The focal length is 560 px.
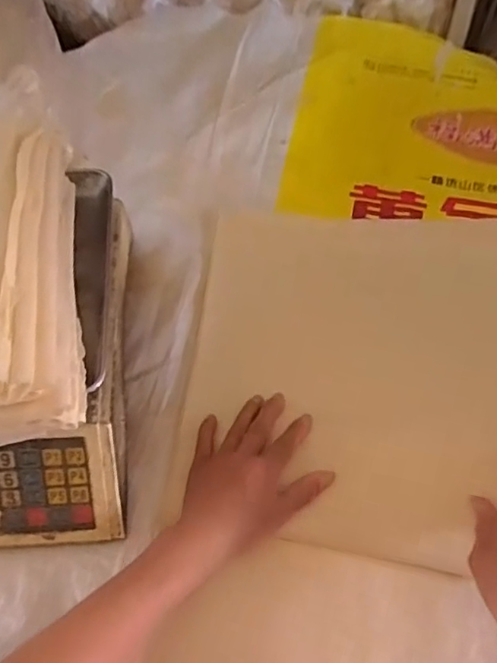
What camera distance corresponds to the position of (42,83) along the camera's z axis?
2.188 feet

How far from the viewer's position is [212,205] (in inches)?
26.20

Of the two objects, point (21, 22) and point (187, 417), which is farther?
point (21, 22)

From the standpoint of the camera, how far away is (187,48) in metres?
0.85

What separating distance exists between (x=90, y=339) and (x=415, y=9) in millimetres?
674

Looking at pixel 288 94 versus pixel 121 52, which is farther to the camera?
pixel 121 52

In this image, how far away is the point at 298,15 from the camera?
34.45 inches

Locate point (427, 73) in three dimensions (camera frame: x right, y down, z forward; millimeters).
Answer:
(229, -313, 812)

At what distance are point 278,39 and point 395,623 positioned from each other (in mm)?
738

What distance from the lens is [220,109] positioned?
2.447 feet

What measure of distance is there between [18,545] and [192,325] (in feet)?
0.86

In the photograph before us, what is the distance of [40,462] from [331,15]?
2.368 feet

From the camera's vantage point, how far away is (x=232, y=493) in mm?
418

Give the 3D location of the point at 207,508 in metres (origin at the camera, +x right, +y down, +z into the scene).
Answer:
(-0.032, 0.139, 0.414)

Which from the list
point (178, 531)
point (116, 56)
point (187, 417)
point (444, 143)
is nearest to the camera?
point (178, 531)

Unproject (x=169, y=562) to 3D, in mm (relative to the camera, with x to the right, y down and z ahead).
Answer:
(-57, 165, 372)

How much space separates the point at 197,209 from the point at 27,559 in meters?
0.41

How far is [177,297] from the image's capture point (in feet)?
1.96

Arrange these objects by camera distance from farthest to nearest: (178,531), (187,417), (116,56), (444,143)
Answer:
(116,56), (444,143), (187,417), (178,531)

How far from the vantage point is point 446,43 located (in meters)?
0.86

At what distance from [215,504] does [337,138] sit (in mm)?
487

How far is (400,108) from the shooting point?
765 mm

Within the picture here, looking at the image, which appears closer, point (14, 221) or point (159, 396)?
point (14, 221)
